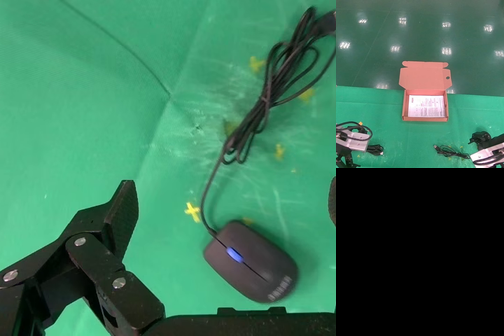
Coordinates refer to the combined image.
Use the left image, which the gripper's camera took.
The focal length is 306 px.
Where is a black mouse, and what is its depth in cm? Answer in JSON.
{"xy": [251, 260], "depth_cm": 30.7}
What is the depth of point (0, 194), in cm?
25.4
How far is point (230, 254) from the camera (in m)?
0.304
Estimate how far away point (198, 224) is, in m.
0.295
